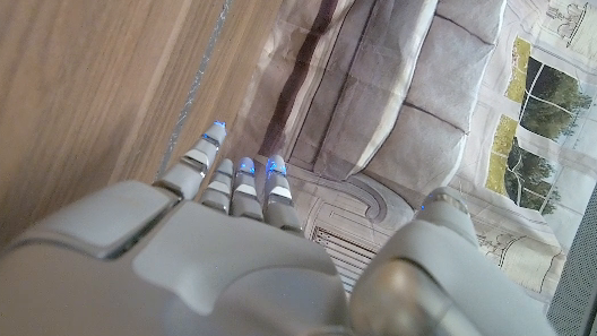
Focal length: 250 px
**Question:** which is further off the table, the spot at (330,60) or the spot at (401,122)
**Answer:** the spot at (401,122)

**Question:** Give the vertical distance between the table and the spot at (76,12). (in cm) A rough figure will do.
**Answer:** 0 centimetres

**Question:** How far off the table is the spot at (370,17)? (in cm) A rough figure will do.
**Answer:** 19 centimetres

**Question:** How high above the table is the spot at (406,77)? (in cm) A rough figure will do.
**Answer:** 30 centimetres

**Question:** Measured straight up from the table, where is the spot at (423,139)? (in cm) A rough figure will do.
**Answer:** 37 centimetres

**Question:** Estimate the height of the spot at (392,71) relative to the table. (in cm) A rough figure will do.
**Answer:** 27 centimetres

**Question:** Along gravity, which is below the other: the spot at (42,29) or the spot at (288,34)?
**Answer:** the spot at (42,29)

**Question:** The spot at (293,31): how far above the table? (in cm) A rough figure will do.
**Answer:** 5 centimetres

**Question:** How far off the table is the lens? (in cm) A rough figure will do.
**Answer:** 13 centimetres

